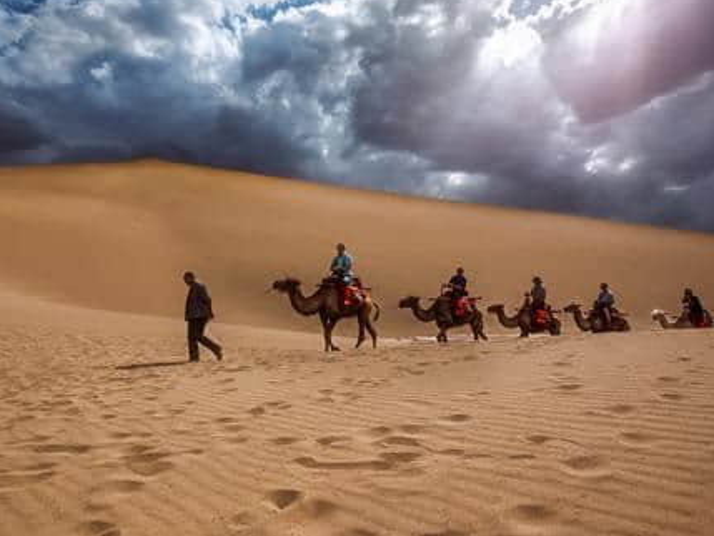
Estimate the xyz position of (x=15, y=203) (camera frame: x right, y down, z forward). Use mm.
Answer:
(-26750, -5009, 39467)

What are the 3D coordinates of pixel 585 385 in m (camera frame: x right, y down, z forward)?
(2.42, 1.24, 5.96)

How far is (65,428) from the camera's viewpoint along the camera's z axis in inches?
210

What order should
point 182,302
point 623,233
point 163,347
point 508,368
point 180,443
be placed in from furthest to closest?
point 623,233, point 182,302, point 163,347, point 508,368, point 180,443

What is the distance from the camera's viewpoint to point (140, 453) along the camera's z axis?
172 inches

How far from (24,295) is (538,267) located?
31550mm

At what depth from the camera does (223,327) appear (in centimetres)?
2175

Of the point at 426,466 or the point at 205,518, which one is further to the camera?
the point at 426,466

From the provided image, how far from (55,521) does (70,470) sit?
0.94m

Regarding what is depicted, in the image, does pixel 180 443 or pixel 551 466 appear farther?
pixel 180 443

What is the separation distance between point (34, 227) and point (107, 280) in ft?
32.9

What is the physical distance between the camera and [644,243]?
46139 millimetres

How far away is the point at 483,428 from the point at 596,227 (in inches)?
2045

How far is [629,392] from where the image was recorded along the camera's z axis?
5421 mm

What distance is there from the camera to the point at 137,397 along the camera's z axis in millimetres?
7033

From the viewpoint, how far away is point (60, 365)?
1029 cm

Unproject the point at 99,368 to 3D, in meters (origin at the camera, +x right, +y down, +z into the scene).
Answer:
(-4.99, 1.94, 10.01)

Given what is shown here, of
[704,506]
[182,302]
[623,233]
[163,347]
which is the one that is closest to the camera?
[704,506]

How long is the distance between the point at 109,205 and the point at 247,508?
1758 inches

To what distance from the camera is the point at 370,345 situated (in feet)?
54.7

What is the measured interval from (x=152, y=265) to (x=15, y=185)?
26.0 metres

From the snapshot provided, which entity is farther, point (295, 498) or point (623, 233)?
point (623, 233)

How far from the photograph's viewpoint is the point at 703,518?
2.76 metres
